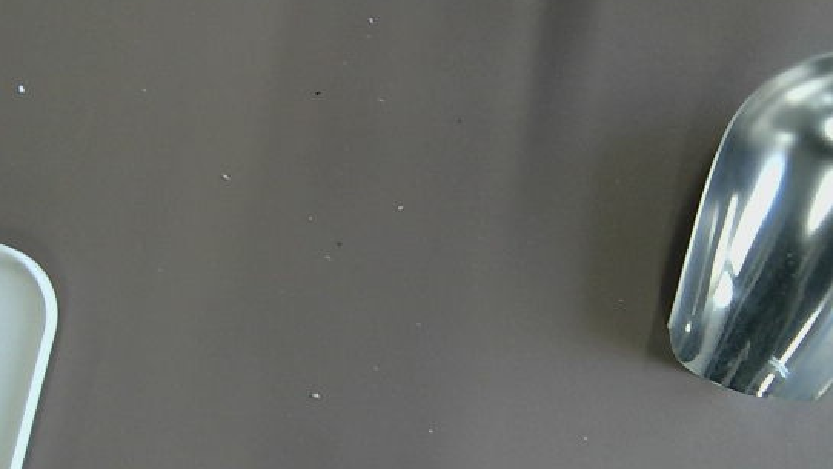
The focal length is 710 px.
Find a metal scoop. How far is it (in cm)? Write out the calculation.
Pixel: (779, 297)
Endpoints: (776, 76), (776, 394)
Span in pixels = 394 − 76 = 318 px
Real span ≈ 13.1 cm
Distance from the camera = focal length × real span ÷ span in pixels = 710 × 13.1 ÷ 318 = 29.2 cm
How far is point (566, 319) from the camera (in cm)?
32.5
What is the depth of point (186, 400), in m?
0.337
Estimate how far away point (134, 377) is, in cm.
34.0
